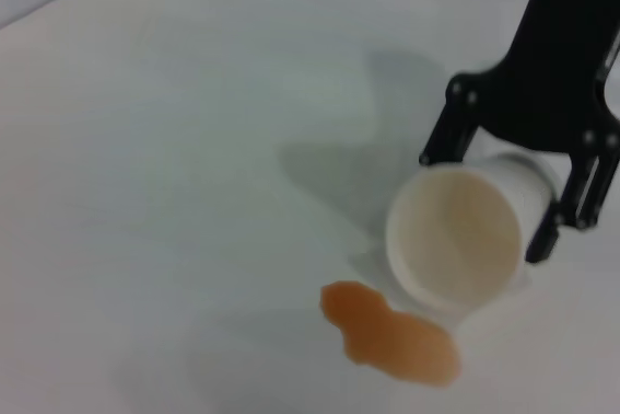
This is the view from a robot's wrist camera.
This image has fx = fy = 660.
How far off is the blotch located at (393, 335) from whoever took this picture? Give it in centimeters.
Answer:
33.2 centimeters
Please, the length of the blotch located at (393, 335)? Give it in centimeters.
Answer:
7.4 centimeters
